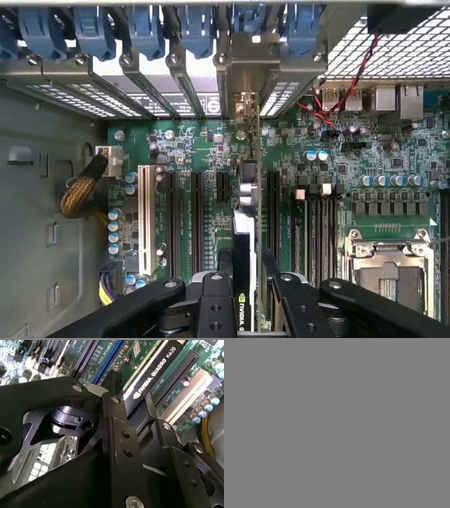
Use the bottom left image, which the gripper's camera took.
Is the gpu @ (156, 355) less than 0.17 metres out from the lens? yep
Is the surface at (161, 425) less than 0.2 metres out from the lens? yep
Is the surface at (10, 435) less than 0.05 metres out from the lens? nope
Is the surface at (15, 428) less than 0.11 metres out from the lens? yep
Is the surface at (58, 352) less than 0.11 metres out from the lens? nope
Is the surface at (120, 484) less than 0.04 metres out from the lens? nope
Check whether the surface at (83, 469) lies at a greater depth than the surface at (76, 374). nope
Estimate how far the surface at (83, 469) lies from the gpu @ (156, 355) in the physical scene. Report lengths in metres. 0.074 metres
